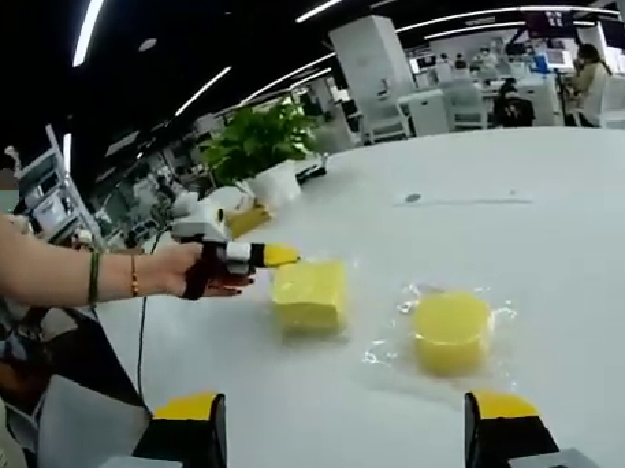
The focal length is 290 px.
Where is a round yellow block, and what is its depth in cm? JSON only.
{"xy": [451, 329], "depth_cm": 24.7}
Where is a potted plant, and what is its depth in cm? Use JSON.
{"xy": [259, 138], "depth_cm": 73.6}
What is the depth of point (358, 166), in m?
0.958
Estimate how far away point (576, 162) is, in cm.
47.9
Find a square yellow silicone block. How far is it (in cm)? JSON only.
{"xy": [311, 296], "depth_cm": 34.4}
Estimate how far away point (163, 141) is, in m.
4.705
